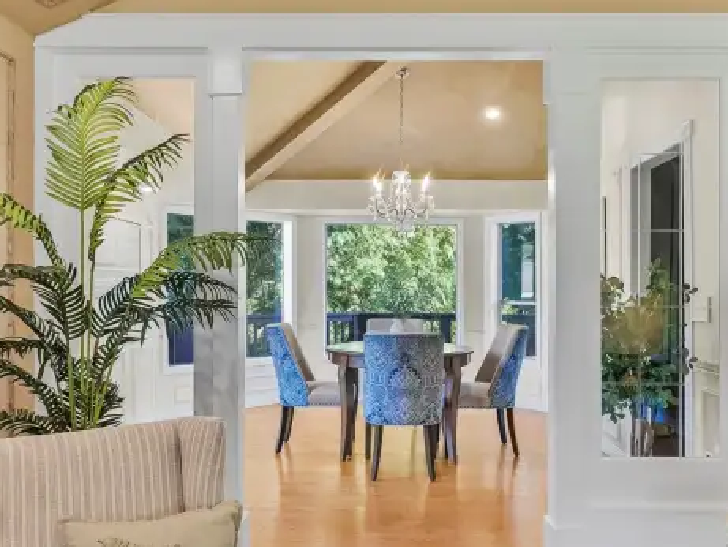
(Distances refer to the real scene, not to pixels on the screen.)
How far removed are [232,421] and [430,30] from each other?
6.36ft

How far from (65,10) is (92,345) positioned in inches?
57.2

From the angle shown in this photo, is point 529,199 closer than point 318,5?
No

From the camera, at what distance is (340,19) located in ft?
8.81

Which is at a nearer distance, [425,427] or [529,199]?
[425,427]

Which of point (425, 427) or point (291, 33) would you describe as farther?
point (425, 427)

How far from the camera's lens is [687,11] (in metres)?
2.58

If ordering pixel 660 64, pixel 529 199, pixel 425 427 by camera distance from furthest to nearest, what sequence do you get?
pixel 529 199 > pixel 425 427 > pixel 660 64

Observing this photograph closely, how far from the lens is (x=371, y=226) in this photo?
685cm

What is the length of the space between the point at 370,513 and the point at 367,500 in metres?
0.20

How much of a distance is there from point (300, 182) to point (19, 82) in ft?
11.9

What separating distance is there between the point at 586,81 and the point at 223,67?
160cm

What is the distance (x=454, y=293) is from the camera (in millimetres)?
6668

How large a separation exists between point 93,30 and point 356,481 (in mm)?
2834

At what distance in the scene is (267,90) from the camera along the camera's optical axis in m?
4.77

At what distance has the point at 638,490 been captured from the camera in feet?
8.39

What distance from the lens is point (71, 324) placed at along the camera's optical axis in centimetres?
214

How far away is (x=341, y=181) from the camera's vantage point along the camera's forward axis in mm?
6186

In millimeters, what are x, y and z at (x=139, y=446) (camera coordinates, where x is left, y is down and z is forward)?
(629, 487, 1707)

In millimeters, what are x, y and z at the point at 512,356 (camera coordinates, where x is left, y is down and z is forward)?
(-1053, 588, 4215)

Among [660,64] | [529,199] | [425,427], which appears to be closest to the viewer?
[660,64]

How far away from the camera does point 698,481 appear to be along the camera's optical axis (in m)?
2.54

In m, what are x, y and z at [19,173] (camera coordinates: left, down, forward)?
(1.48, -0.43, 2.66)
